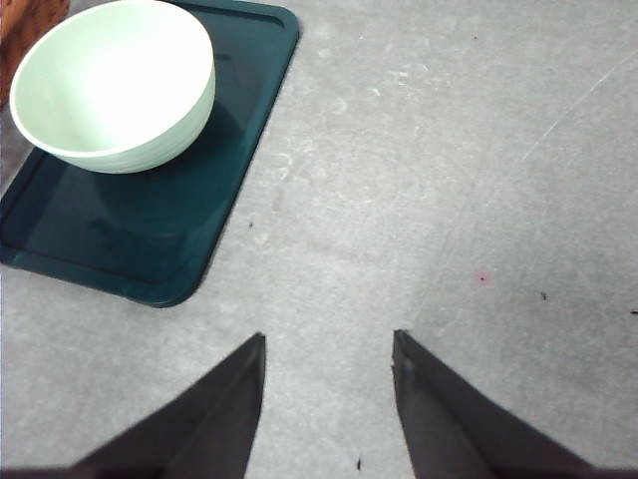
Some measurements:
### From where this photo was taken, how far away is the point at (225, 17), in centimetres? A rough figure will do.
39

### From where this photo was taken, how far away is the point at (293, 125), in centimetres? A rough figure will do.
35

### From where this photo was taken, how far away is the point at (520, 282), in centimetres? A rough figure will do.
29

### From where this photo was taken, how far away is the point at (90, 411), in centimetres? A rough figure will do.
27

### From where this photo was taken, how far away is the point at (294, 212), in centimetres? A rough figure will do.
32

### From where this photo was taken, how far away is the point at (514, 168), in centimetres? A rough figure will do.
32

